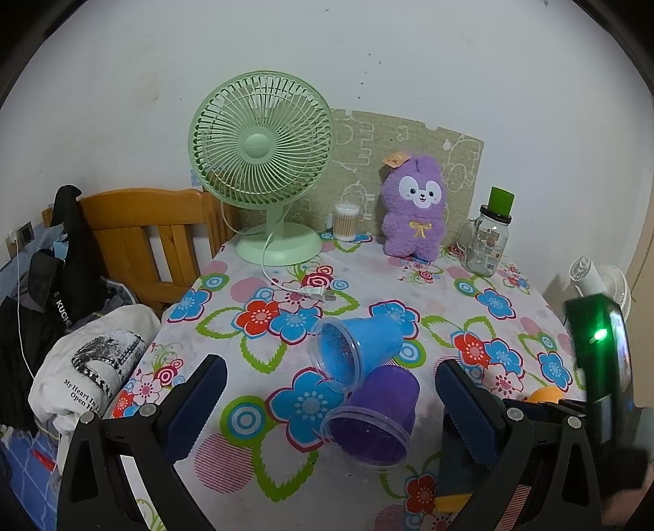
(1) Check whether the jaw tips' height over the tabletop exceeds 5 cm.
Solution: Yes
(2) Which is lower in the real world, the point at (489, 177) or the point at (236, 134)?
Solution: point at (489, 177)
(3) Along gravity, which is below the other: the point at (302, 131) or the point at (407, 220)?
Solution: point at (407, 220)
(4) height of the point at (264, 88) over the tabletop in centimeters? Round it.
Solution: 30
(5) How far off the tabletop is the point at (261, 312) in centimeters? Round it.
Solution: 0
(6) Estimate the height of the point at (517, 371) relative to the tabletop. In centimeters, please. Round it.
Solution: 0
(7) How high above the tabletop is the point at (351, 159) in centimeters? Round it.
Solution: 18
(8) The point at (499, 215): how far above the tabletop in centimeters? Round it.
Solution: 14
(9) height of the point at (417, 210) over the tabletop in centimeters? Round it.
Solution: 10
